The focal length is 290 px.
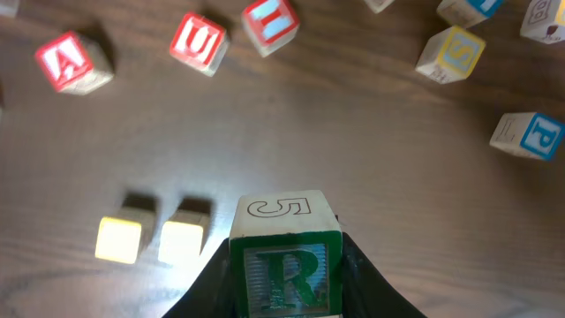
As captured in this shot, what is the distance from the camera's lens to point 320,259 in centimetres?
7.7

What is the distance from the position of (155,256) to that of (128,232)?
46 millimetres

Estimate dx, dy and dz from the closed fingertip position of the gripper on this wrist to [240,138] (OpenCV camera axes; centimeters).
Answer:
(-3.3, -5.1, 14.6)

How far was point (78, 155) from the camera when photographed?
0.235 m

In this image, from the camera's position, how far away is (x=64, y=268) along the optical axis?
0.245 metres

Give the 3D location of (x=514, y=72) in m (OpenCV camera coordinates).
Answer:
(0.206, -0.075, 0.249)

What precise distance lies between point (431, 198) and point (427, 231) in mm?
32

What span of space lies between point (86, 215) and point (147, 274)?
7.2 centimetres

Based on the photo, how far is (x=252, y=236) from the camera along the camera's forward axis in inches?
2.99

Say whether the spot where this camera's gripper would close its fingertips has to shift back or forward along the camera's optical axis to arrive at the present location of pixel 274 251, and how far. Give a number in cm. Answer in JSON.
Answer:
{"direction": "back", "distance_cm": 1.9}

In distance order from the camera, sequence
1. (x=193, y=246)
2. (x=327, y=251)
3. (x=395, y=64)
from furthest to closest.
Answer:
(x=395, y=64) > (x=193, y=246) > (x=327, y=251)

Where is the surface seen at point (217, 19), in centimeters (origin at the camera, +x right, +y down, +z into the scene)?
(-5.0, -11.1, 22.9)

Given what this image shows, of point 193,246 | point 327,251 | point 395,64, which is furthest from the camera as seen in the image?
point 395,64

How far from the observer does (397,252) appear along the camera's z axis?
0.262 m

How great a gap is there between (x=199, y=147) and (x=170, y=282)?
0.403 feet

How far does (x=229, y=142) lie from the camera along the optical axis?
241mm

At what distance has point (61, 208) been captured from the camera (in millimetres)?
239

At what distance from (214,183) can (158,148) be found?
55 millimetres

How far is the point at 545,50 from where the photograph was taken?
0.249 m

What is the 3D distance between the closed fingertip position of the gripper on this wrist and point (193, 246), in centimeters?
14.4

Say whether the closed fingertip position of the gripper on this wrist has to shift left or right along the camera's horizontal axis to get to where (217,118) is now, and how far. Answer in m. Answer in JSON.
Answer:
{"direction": "left", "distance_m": 0.051}

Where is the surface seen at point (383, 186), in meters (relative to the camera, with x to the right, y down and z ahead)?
(0.092, 0.026, 0.254)

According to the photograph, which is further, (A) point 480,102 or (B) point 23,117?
(A) point 480,102

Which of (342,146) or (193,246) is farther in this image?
(342,146)

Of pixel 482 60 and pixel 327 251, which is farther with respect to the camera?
pixel 482 60

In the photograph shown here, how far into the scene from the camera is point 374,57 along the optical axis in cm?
24.0

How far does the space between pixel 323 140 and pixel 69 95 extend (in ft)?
0.693
